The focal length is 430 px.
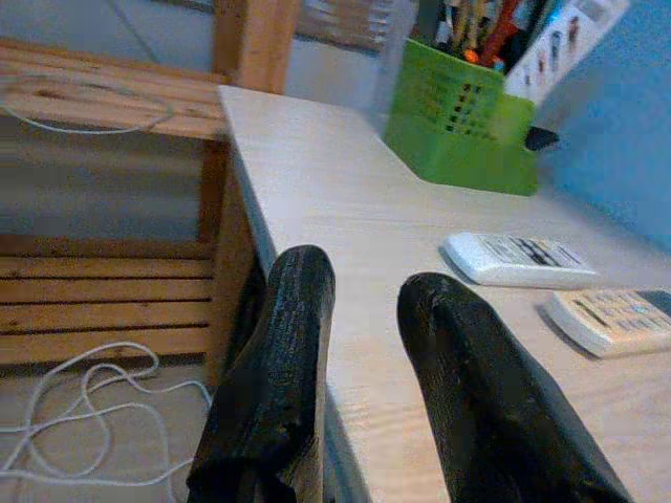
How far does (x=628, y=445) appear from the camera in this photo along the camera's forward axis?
0.20m

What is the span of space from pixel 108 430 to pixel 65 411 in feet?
0.32

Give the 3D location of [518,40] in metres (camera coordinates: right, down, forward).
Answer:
(0.178, -0.197, 0.408)

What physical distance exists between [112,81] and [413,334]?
829mm

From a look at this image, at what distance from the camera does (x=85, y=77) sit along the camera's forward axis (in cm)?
72.9

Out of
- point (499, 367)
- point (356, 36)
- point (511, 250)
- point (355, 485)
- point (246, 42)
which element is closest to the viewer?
point (499, 367)

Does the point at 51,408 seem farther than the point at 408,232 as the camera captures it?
Yes

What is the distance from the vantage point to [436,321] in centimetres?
8.1

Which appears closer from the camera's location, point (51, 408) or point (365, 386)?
point (365, 386)

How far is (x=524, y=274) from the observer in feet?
0.97

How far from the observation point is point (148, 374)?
3.128ft

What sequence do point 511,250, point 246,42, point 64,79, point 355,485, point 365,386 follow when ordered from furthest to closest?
point 64,79
point 246,42
point 511,250
point 365,386
point 355,485

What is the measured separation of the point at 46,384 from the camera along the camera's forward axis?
2.908ft

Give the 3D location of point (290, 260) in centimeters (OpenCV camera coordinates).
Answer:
(-1.0, 0.3, 9.4)

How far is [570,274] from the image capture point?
310mm

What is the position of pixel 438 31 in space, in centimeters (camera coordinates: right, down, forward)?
(11.4, -23.2, 46.1)

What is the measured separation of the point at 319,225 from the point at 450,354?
0.25 metres

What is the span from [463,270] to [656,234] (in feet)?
1.09

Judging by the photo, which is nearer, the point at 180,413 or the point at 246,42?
the point at 246,42

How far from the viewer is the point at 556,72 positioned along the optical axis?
411 mm

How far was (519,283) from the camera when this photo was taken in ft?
0.99

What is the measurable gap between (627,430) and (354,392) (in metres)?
0.14

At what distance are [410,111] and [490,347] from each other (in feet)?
1.50
